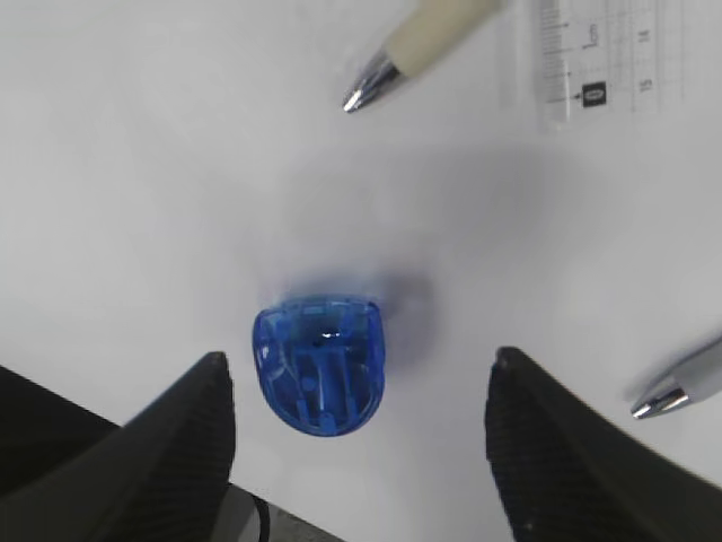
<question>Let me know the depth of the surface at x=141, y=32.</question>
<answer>Roughly 140 millimetres from the viewpoint.</answer>
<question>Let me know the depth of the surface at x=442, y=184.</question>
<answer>Roughly 151 millimetres from the viewpoint.</answer>
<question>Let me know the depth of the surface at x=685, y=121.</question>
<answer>Roughly 140 millimetres from the viewpoint.</answer>
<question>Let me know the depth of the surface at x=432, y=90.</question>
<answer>Roughly 141 millimetres from the viewpoint.</answer>
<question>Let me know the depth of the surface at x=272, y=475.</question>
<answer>Roughly 200 millimetres from the viewpoint.</answer>
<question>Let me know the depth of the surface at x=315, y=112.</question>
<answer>Roughly 145 millimetres from the viewpoint.</answer>
